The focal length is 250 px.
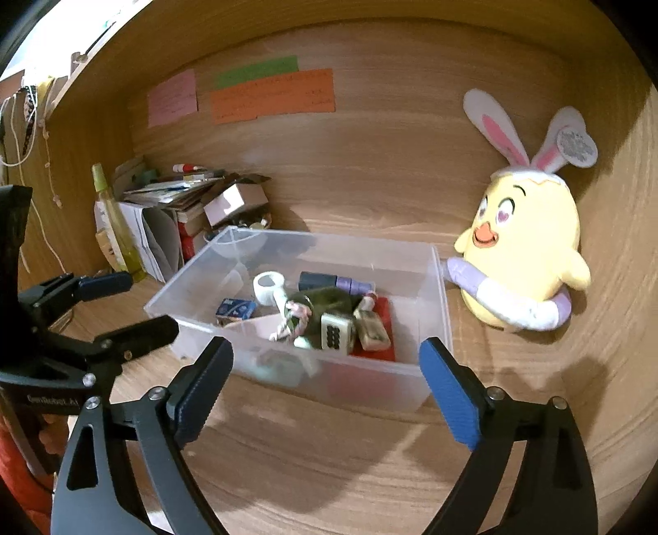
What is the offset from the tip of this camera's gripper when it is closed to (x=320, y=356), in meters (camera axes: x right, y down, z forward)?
(-0.004, 0.017, 0.028)

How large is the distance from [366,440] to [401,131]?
13.42 inches

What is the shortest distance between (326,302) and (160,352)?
0.680 ft

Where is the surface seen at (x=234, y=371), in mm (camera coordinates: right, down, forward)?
(-85, 93, 219)

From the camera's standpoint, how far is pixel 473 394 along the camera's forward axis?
0.067 meters

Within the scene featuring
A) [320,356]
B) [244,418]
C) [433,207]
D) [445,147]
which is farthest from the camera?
[433,207]

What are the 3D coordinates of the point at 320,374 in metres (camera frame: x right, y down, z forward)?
(-0.003, 0.073, 0.172)

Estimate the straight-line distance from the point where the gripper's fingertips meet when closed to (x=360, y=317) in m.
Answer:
0.099

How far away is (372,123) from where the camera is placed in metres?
0.285

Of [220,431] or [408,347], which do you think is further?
[408,347]

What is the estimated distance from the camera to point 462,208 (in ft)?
1.011

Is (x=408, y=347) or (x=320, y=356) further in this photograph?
(x=408, y=347)

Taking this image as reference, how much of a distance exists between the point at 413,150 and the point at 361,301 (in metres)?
0.205

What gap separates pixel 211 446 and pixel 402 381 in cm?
16.5

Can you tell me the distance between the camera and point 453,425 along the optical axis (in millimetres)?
70

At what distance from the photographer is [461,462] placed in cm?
13.8

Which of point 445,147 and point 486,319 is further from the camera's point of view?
point 445,147

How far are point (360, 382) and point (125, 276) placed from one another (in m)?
0.215

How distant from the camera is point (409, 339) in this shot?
250mm

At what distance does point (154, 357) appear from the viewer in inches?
9.34

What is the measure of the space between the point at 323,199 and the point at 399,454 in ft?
1.101

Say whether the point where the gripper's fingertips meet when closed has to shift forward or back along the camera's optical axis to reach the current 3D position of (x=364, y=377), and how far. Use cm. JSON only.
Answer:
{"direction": "forward", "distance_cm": 3.1}

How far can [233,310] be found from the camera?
0.901ft

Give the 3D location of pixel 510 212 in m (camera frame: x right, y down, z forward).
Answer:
(0.173, -0.057, 0.186)

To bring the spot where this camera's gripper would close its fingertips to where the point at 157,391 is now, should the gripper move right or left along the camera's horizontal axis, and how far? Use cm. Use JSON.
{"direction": "left", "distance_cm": 5.8}

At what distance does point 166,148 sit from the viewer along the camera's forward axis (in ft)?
1.274

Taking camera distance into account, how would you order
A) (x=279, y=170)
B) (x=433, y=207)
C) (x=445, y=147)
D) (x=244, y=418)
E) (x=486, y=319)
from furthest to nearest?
(x=279, y=170)
(x=433, y=207)
(x=445, y=147)
(x=486, y=319)
(x=244, y=418)
